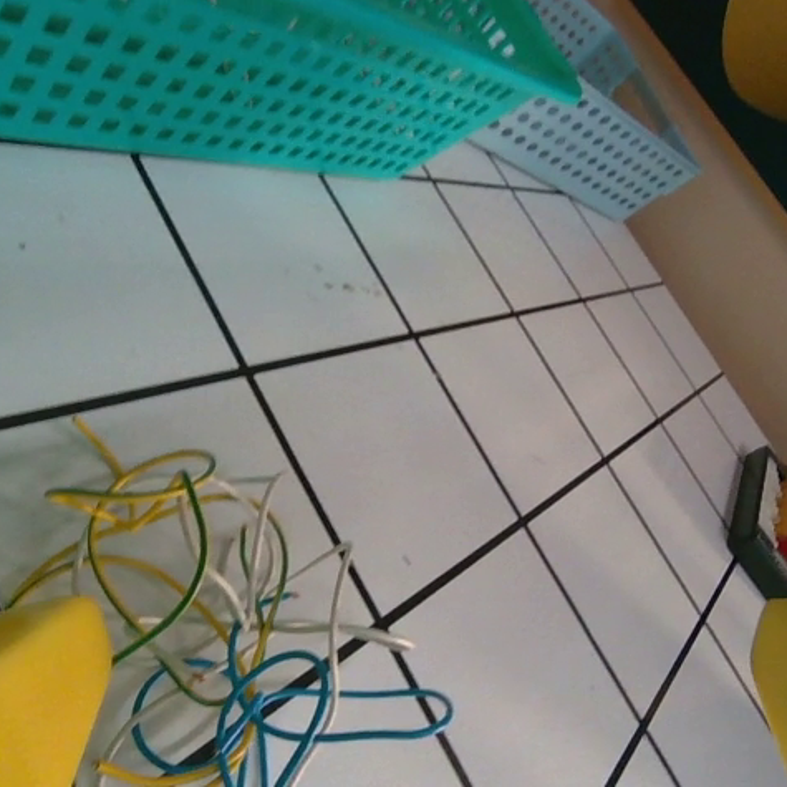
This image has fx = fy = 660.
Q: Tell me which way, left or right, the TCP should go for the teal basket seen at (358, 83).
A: I'm going with left.
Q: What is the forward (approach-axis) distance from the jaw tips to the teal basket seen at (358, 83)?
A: 20.7 cm from the fingertips.
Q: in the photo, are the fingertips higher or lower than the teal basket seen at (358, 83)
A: The fingertips are lower in the photo.
